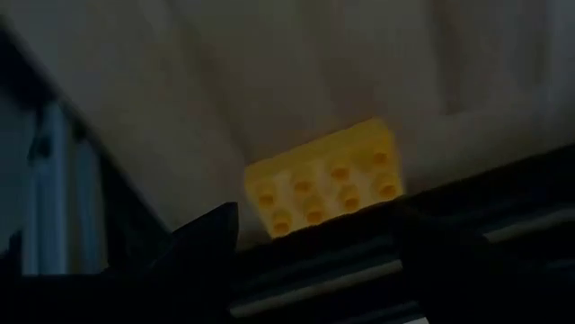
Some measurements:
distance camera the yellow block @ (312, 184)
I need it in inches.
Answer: ~5.0 in.
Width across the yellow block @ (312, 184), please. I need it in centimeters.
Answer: ~3.6 cm.
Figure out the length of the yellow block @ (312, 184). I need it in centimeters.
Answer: ~6.6 cm.
